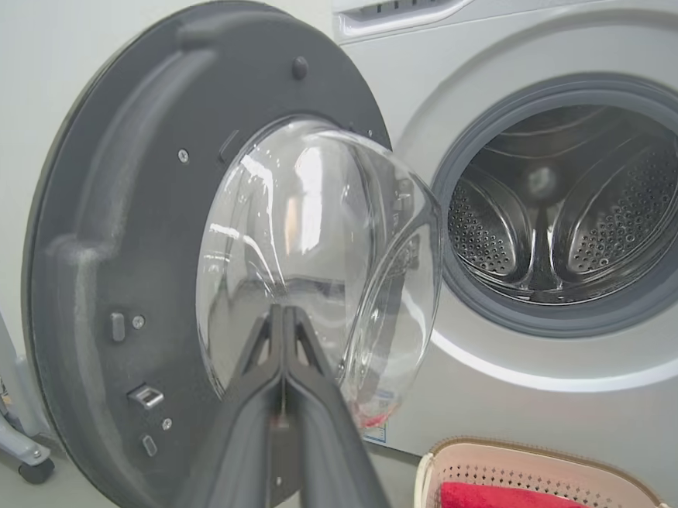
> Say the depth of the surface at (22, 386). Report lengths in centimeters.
66.7 cm.
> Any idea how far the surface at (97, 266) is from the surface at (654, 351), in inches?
Roughly 24.4 in in a straight line.
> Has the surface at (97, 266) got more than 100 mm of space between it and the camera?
Yep.
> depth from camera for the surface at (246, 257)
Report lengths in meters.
About 0.249 m.
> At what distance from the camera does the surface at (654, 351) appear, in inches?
Around 19.9 in.
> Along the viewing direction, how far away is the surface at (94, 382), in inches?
Its depth is about 6.8 in.
